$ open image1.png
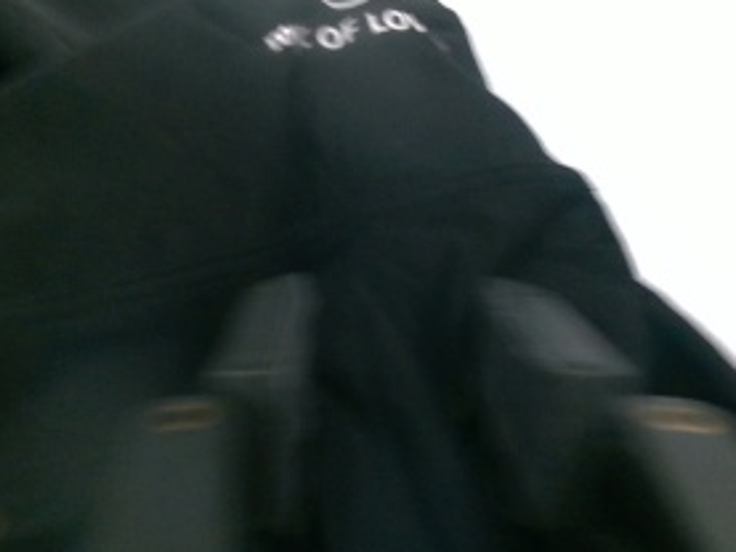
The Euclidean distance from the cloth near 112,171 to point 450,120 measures 8.4 cm.
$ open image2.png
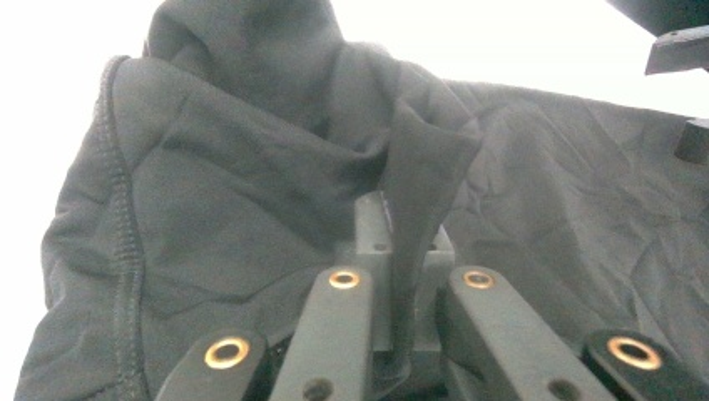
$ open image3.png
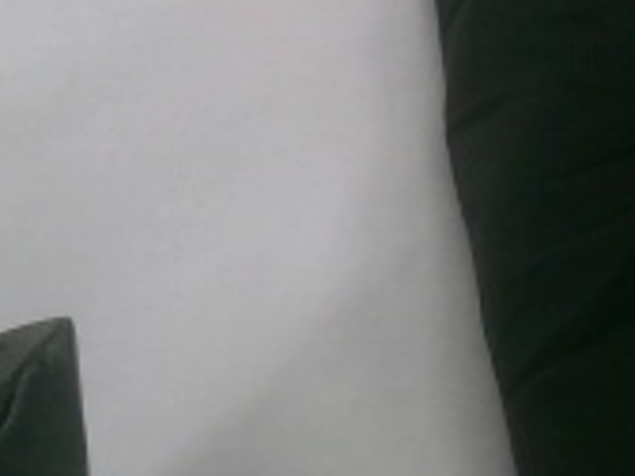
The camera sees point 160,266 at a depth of 16.8 cm.
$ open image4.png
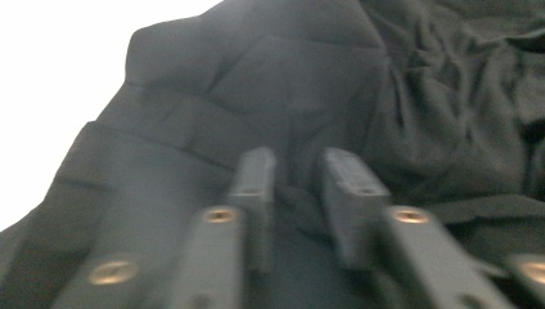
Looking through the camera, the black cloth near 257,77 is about 15.1 cm away.
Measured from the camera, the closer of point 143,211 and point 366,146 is point 143,211.
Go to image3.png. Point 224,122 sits 19.4 cm from the camera.
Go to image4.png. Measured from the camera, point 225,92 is 15.1 cm away.
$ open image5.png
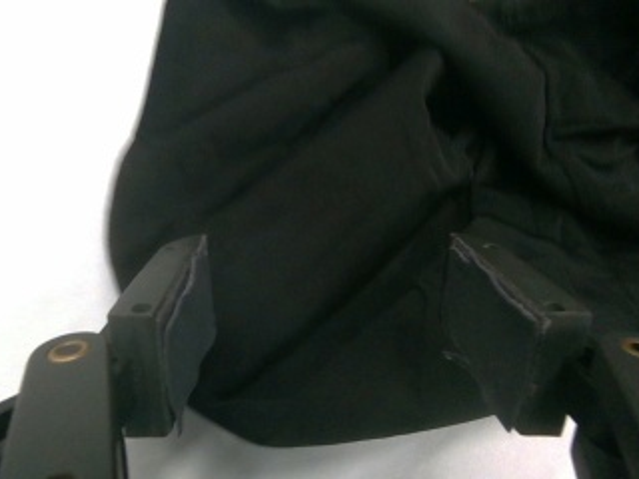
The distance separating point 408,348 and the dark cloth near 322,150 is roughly 7.6 cm.
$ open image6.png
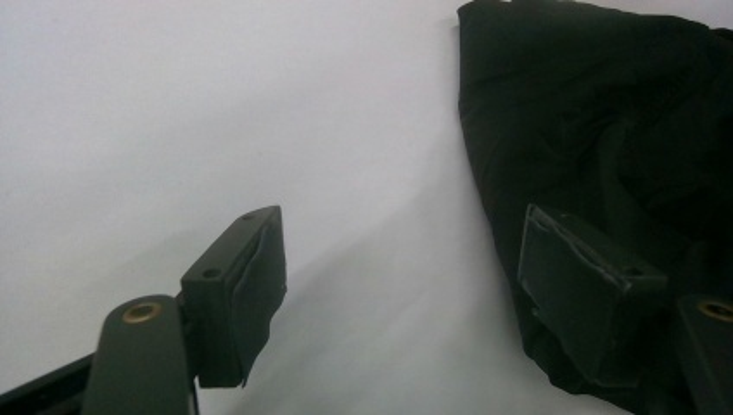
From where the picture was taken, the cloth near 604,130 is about 16.5 cm away.
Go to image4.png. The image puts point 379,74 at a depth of 15.4 cm.
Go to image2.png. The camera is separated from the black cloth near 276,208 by 14.9 cm.
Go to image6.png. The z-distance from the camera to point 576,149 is 15.6 cm.
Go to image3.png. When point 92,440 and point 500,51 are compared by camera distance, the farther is point 500,51.
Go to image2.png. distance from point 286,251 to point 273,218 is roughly 1.6 cm
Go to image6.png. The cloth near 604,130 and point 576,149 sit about 2.2 cm from each other.
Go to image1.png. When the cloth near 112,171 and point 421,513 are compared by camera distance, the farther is the cloth near 112,171.
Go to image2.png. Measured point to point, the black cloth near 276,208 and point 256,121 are 4.0 cm apart.
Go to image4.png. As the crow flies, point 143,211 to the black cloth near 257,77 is 8.8 cm.
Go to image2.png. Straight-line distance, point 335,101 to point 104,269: 11.8 cm.
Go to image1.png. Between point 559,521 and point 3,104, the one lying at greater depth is point 3,104.
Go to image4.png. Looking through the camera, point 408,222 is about 6.4 cm away.
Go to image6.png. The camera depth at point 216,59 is 17.2 cm.
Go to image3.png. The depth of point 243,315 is 16.5 cm.
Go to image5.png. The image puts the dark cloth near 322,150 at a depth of 16.2 cm.
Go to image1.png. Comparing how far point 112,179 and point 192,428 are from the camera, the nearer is point 192,428.
